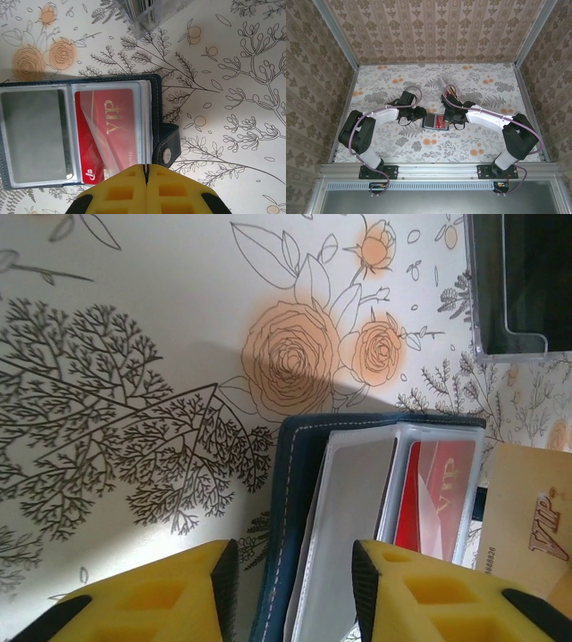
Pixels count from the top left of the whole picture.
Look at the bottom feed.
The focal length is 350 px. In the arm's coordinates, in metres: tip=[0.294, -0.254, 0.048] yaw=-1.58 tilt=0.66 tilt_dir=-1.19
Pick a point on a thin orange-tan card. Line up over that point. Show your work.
Thin orange-tan card: at (528, 517)
Spot straight below the gripper: (240, 512)
Offset right in the image ≈ 0.133 m
Offset up in the image ≈ -0.028 m
Image right, in the arm's axes = (cos(yaw), sin(yaw)) = (cos(-1.58), sin(-1.58)) = (-0.009, -1.000)
Image up, in the arm's axes = (-sin(yaw), cos(yaw)) = (1.000, -0.009)
Move = offset right × image right + offset up × image up = 0.133 × (-0.009, -1.000) + (-0.028) × (1.000, -0.009) = (-0.029, -0.133) m
Target = tip + move = (0.294, -0.254) + (-0.029, -0.133) = (0.265, -0.387) m
Length of the move = √((-0.029)² + (-0.133)²) = 0.136 m
Lined up already (within 0.02 m)? 0.136 ≥ 0.02, so no
